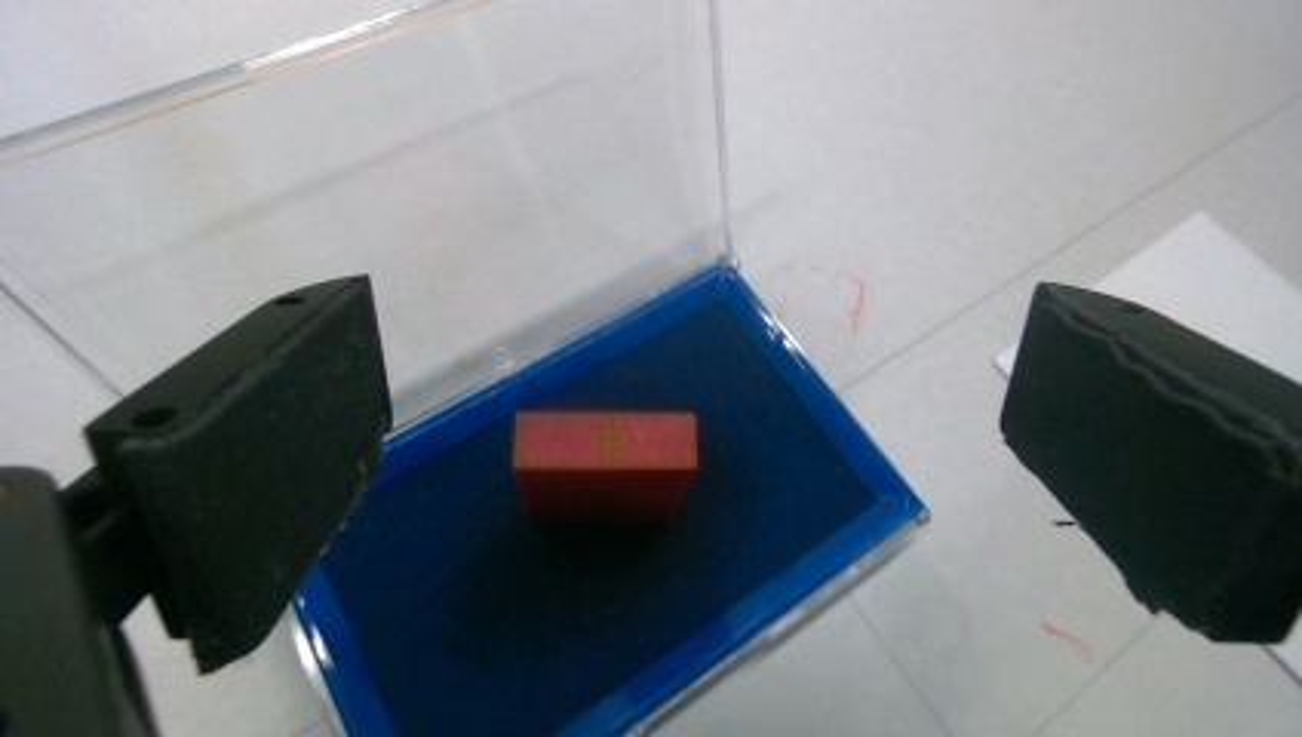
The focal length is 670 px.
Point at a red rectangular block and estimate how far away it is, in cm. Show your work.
Pixel: (606, 459)
Opposite edges: (514, 466), (698, 466)
Span in the image = 698 - 514 = 184 px
Physical span ≈ 3.4 cm
Distance = focal length * physical span / span in the image = 670 * 3.4 / 184 = 12.4 cm
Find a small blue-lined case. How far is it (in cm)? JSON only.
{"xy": [646, 600], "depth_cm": 14.6}
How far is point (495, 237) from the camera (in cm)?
20.2
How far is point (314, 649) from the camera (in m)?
0.137
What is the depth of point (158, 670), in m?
0.145
